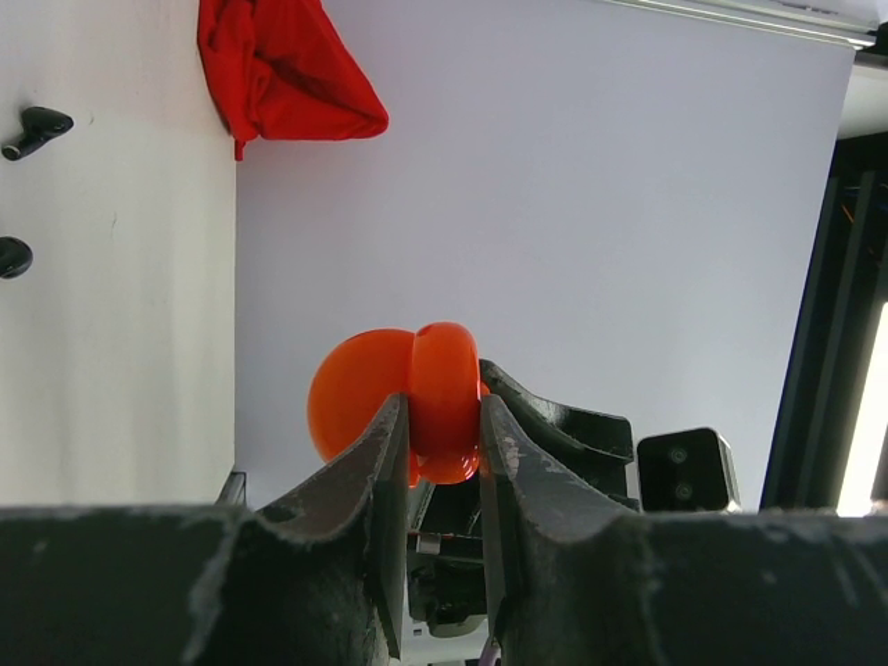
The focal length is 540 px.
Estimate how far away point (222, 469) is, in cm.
65.8
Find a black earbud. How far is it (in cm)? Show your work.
Location: (17, 257)
Endpoints: (16, 239), (16, 276)
Apparent size = 276 − 239 = 37 px
Physical size ≈ 1.4 cm
Depth = focal length × physical size ÷ apparent size = 540 × 1.4 ÷ 37 = 20.4 cm
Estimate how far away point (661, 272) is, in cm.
86.6
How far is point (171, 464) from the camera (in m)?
0.445
